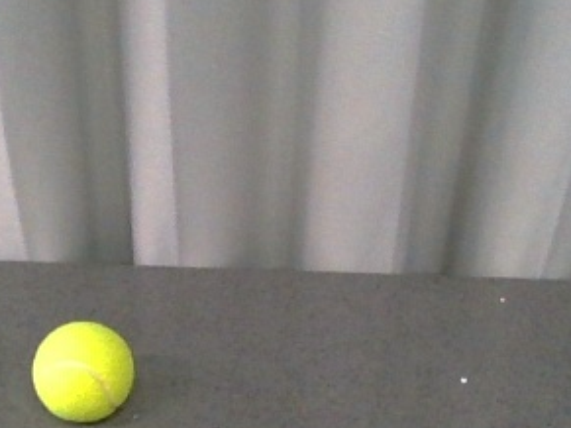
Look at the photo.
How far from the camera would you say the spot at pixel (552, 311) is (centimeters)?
69.1 centimeters
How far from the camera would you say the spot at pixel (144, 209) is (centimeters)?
71.1 centimeters
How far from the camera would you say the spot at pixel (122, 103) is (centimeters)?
67.8 centimeters
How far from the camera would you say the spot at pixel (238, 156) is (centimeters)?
70.2 centimeters
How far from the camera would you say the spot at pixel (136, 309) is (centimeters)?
65.2 centimeters
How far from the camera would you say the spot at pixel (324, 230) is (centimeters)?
73.9 centimeters
